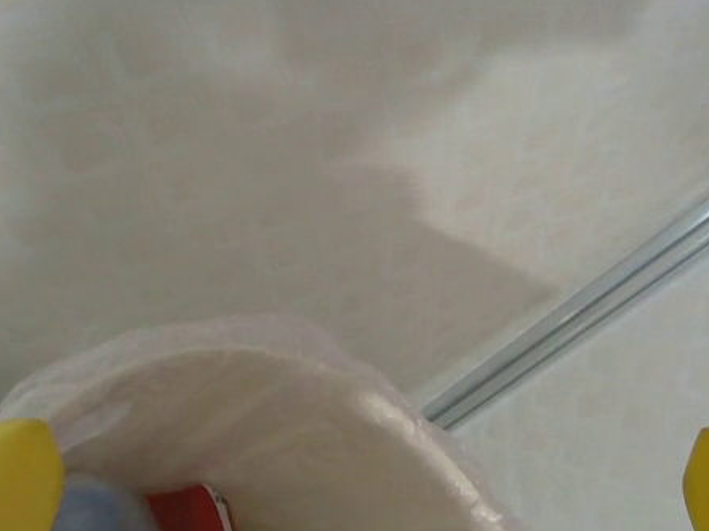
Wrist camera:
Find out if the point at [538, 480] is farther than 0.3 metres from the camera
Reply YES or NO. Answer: YES
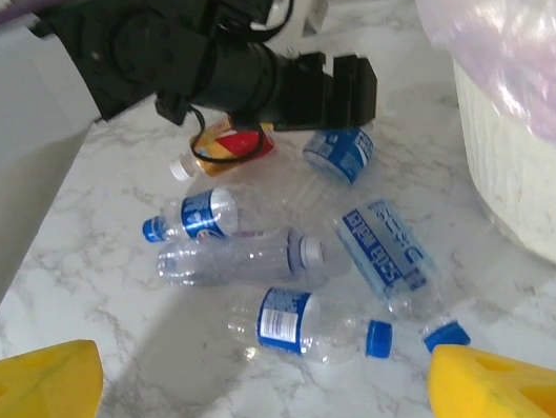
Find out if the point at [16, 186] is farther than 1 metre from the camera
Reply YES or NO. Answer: NO
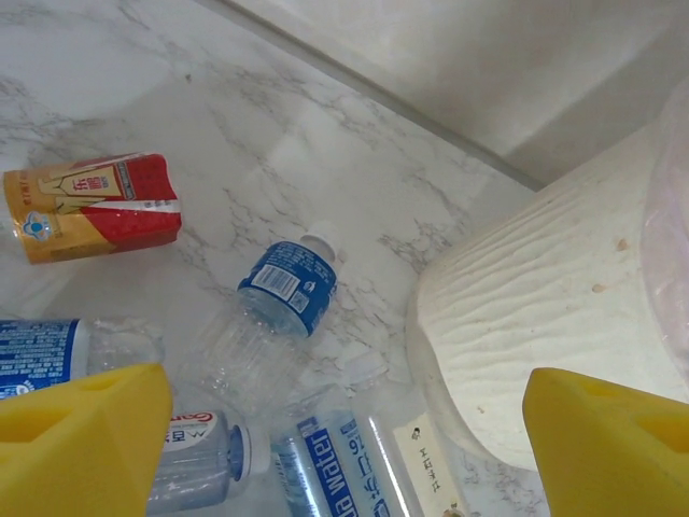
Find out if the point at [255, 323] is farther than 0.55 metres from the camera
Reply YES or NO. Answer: NO
